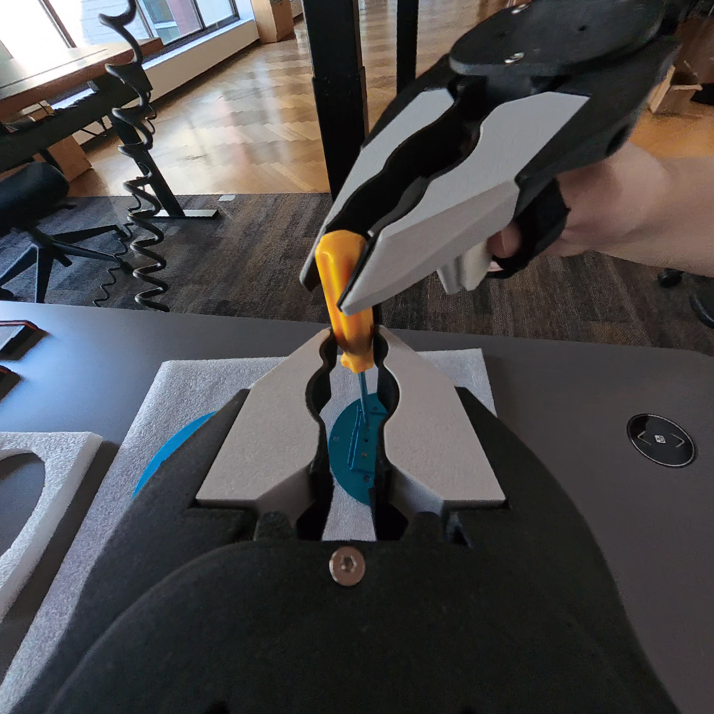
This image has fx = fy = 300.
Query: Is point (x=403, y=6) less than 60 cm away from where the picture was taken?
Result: nope
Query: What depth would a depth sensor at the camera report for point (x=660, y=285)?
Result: 116.5 cm
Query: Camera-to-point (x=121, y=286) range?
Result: 154.3 cm
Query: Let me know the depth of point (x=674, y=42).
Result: 9.5 cm
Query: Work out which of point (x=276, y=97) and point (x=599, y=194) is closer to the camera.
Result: point (x=599, y=194)
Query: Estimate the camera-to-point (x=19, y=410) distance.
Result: 26.6 cm
